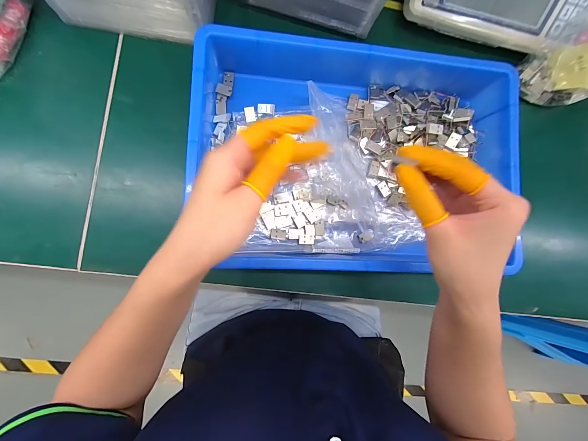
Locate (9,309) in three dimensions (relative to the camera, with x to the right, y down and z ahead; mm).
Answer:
(-1212, 381, 1185)

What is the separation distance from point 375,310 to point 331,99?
41.0 centimetres

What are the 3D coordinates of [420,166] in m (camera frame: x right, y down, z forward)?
(0.098, -0.042, 0.214)

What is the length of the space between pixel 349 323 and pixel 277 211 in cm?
26.6

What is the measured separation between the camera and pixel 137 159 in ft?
1.051

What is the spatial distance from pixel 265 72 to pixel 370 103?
0.137 m

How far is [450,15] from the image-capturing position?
0.344 meters

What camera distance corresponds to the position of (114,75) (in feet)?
1.060

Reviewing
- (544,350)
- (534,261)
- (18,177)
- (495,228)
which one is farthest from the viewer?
(544,350)

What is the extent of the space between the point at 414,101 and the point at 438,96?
0.041m

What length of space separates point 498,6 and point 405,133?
0.195 m

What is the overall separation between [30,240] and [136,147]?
5.93 inches

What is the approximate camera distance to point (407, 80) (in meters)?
0.358

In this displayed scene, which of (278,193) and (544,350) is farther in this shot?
(544,350)

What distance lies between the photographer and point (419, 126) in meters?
0.339

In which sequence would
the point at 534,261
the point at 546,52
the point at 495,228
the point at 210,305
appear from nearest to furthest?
1. the point at 495,228
2. the point at 546,52
3. the point at 534,261
4. the point at 210,305

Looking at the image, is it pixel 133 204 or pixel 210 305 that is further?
pixel 210 305

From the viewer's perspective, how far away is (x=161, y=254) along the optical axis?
198 millimetres

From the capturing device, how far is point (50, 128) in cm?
31.6

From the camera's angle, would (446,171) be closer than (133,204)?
Yes

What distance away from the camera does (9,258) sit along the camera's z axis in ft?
0.981

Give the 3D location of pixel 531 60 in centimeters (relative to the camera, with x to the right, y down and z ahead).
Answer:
(32.1, -21.7, 37.6)

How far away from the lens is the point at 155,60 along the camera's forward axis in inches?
12.83
